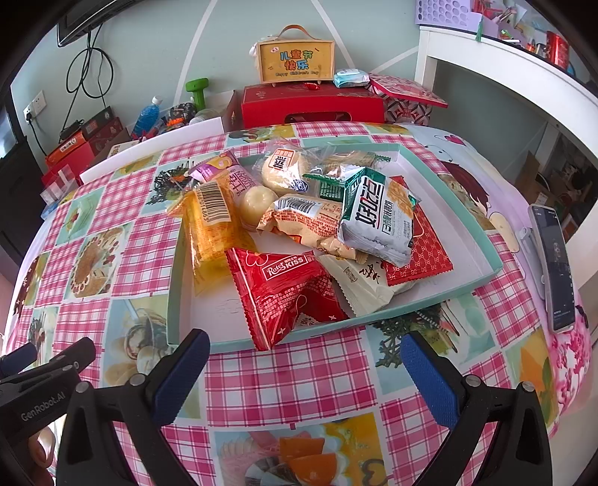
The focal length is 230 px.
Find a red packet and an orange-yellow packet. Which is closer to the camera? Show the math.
Red packet: pixel (281, 289), depth ≈ 13.4 cm
Orange-yellow packet: pixel (212, 227), depth ≈ 17.2 cm
Depths: 13.4 < 17.2
Answer: red packet
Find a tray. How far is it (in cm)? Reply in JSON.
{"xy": [216, 311], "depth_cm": 18.0}
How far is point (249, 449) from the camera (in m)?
0.118
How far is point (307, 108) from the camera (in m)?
0.426
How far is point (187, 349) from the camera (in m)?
0.082
